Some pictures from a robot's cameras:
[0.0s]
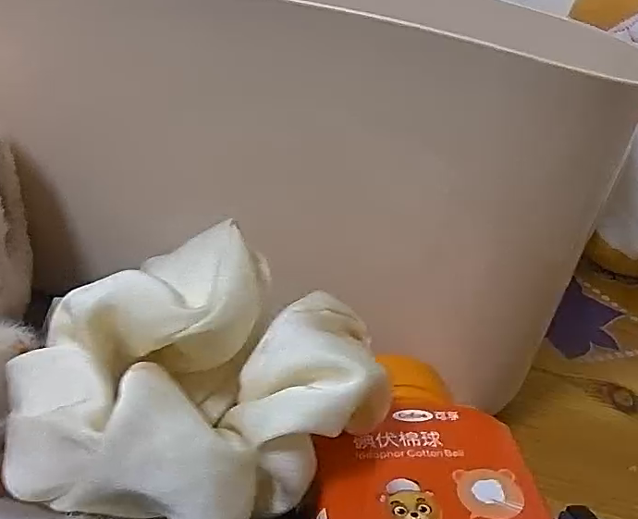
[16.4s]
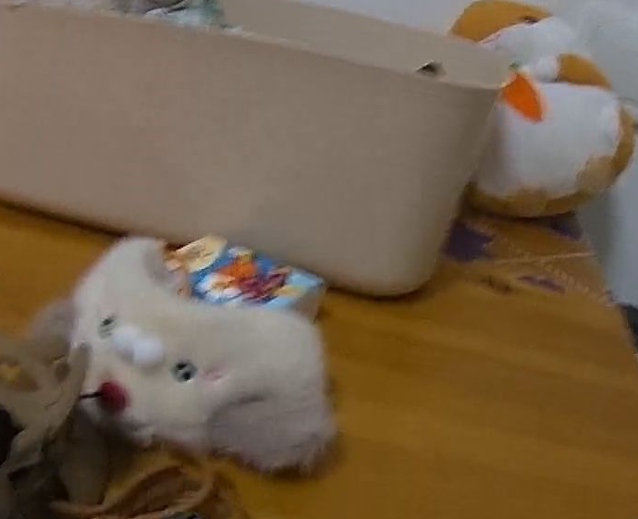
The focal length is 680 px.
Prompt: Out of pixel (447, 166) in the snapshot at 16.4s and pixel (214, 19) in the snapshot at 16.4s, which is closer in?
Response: pixel (447, 166) in the snapshot at 16.4s

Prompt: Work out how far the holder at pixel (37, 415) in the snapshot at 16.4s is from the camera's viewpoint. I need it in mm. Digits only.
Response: 193

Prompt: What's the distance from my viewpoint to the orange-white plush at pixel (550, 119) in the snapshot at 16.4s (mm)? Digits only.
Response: 456

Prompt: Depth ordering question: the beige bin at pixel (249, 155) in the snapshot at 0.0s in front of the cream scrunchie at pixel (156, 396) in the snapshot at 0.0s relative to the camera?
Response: no

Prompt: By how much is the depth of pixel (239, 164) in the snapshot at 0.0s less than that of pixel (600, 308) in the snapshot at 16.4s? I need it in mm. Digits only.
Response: 225

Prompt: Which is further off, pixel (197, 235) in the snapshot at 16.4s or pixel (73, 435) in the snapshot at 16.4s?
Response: pixel (197, 235) in the snapshot at 16.4s

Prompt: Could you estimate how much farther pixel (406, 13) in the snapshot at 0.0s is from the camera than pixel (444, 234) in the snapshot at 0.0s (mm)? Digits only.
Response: 172

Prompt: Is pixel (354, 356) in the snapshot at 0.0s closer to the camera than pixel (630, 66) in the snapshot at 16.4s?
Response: yes

